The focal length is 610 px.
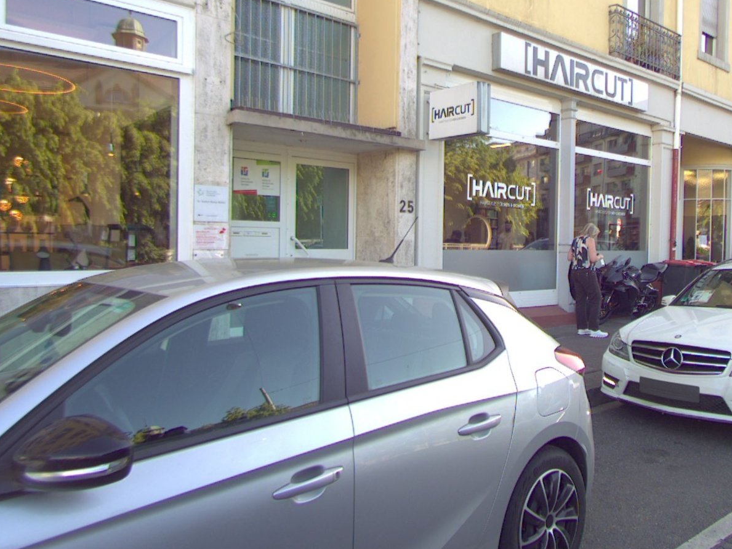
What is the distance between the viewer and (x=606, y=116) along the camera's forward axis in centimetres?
1052

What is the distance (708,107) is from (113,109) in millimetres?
11367

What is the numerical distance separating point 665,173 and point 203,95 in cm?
919

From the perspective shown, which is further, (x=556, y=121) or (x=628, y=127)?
(x=628, y=127)

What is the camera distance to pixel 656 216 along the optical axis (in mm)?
11550

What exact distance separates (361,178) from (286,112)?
1.95 m

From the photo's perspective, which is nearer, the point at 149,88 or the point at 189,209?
the point at 189,209

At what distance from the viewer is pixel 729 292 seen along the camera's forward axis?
639 centimetres

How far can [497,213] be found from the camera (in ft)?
51.6

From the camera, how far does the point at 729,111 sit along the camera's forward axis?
12855 mm

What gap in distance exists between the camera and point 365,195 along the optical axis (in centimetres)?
822

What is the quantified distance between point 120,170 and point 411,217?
406 cm

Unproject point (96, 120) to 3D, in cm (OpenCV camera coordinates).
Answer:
(-409, -227, 972)

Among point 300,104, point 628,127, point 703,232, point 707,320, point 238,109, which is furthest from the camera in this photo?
point 703,232

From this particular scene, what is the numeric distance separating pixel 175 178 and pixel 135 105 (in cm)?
233

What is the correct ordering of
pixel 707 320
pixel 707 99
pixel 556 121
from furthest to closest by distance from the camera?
pixel 707 99, pixel 556 121, pixel 707 320

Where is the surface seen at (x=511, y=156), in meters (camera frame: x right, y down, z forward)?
(3.85, -3.01, 15.77)

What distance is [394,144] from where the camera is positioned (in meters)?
7.67

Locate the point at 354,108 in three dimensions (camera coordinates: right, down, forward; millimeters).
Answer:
(-154, -2167, 8255)

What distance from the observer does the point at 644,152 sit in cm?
1160

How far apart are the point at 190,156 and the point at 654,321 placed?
15.4 feet

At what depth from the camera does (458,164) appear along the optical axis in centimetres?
1520

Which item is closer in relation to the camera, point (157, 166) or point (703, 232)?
point (157, 166)
